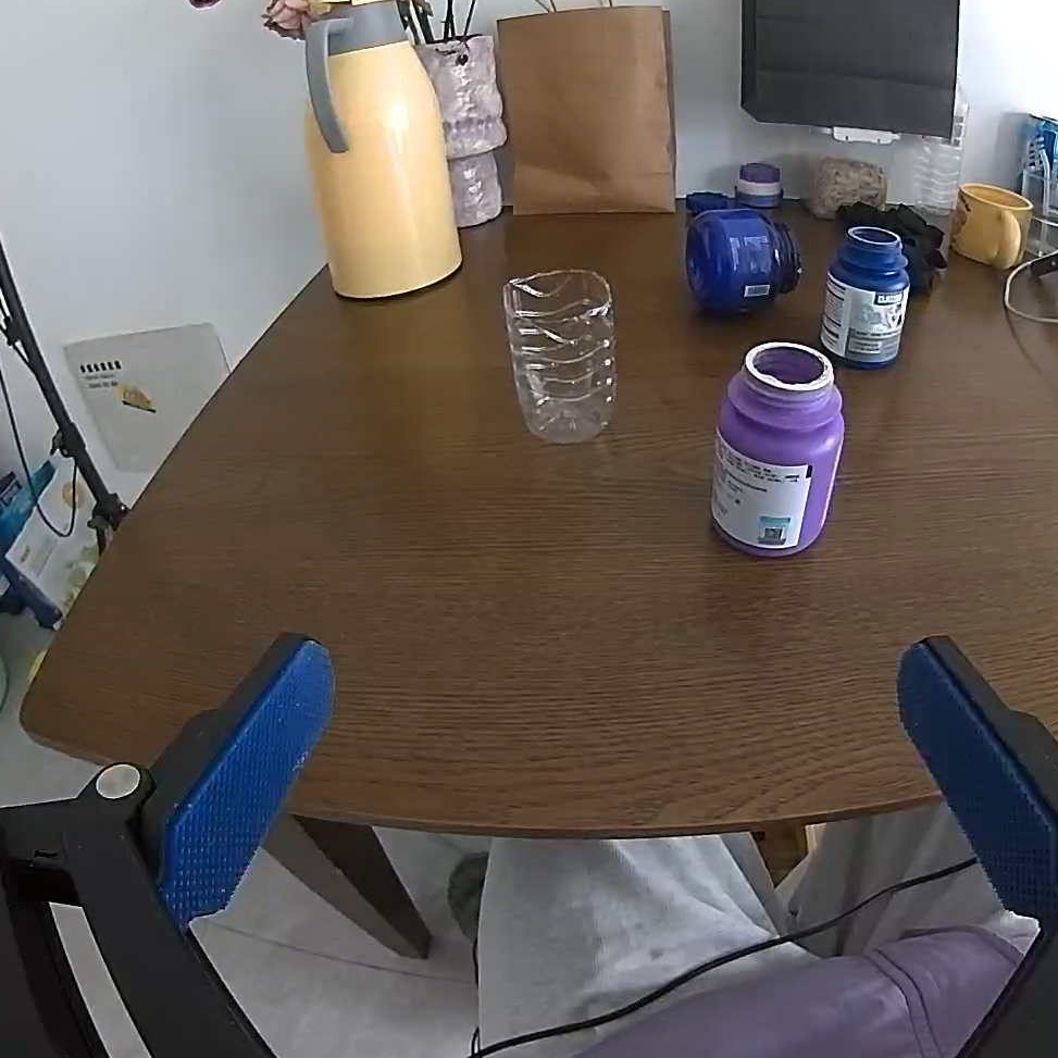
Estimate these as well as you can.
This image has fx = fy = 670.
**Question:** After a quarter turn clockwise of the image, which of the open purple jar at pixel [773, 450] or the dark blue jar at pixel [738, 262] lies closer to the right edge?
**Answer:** the dark blue jar

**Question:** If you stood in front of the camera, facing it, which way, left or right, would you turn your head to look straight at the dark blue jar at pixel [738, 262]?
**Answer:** left

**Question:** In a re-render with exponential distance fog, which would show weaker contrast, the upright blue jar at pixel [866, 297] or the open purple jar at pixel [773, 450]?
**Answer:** the upright blue jar

